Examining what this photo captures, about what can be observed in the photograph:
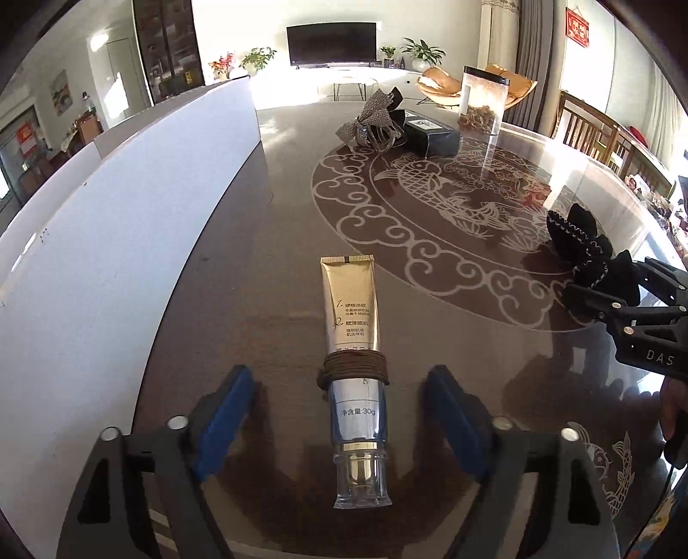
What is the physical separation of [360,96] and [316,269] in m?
2.721

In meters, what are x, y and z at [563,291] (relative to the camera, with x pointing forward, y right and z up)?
(0.150, 0.175, 0.005)

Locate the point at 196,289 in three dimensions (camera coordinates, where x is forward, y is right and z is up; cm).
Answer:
(16.5, -9.7, 0.6)

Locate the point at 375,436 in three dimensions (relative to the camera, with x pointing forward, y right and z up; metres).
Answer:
(0.085, 0.014, -0.049)

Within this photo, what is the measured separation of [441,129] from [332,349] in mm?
292

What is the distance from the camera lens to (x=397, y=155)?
270 millimetres

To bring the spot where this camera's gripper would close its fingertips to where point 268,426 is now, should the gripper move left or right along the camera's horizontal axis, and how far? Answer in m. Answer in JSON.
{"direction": "left", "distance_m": 0.033}

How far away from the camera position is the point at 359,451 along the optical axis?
0.081 meters

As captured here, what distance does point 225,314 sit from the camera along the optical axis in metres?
0.153

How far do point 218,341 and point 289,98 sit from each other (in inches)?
115.33

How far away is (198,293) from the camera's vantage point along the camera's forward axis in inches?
6.42

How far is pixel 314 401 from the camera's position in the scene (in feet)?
0.399

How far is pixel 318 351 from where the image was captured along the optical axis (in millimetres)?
137

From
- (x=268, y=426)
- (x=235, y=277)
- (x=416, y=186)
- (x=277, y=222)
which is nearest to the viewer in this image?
(x=268, y=426)

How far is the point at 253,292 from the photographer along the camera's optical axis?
0.530 ft

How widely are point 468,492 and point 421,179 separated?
0.256 meters

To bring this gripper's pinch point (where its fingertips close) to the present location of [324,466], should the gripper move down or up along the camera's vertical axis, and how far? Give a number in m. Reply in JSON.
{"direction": "down", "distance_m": 0.042}

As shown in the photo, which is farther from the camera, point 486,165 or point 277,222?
point 486,165

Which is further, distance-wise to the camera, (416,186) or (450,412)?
(416,186)

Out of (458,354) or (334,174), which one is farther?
(334,174)

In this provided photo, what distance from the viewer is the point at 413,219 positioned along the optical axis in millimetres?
196

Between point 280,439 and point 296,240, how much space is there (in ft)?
0.435

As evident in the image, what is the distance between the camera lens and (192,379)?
12.8cm

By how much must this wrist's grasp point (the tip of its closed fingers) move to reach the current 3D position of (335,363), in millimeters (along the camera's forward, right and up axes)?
(-30, -1, 9)

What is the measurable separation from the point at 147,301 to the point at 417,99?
2.882m

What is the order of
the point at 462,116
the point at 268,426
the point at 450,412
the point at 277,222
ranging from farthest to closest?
the point at 462,116 → the point at 277,222 → the point at 268,426 → the point at 450,412

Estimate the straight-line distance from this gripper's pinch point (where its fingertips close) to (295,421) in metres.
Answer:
0.035
